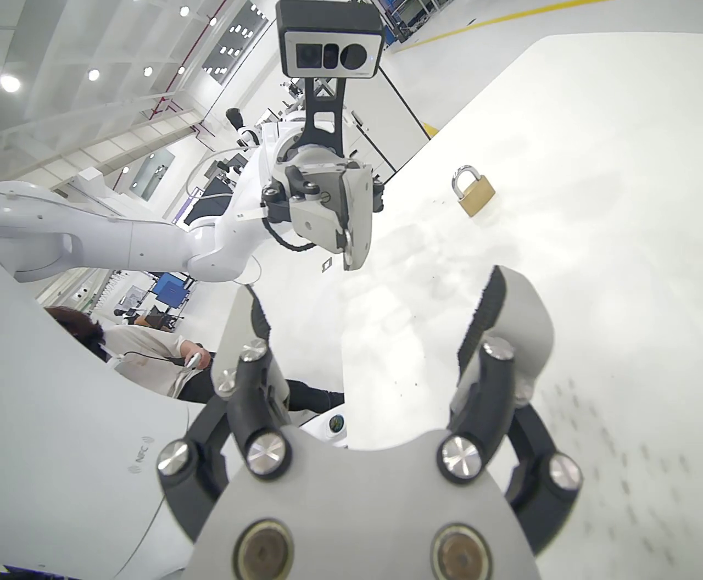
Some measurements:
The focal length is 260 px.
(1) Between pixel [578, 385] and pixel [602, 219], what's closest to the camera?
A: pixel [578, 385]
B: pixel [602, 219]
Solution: A
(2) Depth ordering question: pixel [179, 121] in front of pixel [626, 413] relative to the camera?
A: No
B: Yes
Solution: A
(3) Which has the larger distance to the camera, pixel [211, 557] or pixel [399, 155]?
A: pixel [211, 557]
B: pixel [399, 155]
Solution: B
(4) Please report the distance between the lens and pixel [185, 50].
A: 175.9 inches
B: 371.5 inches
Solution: A
